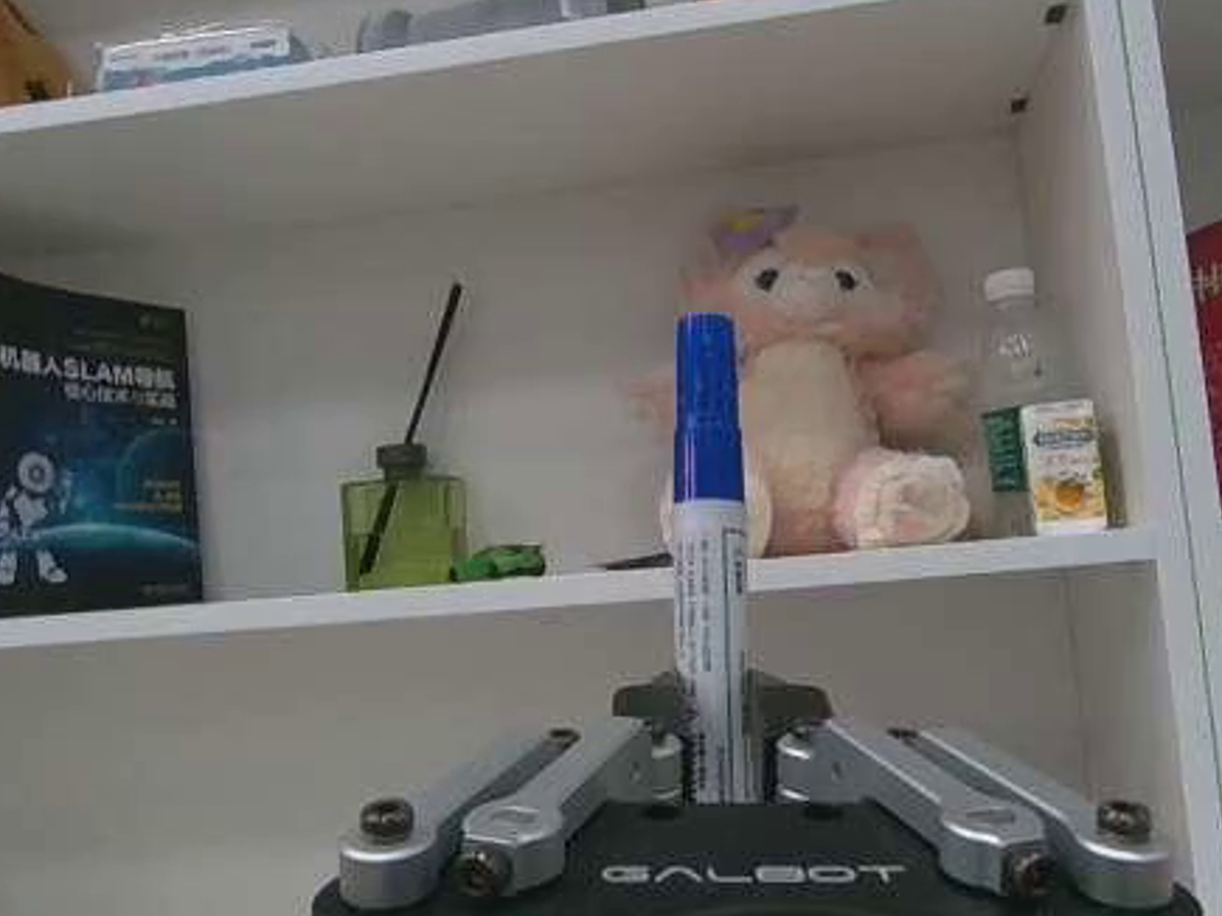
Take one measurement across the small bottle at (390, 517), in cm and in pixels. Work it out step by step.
Physical size: about 9.5 cm
Edges: (344, 517), (464, 517)
Apparent size = 464 - 344 = 120 px
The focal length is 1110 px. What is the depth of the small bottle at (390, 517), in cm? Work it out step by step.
Distance from the camera = focal length * physical size / apparent size = 1110 * 9.5 / 120 = 87.9 cm
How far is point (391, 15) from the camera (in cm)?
73.6
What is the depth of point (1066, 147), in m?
0.696
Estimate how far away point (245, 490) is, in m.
0.912
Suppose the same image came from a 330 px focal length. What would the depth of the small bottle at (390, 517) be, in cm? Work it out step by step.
Distance from the camera = focal length * physical size / apparent size = 330 * 9.5 / 120 = 26.1 cm
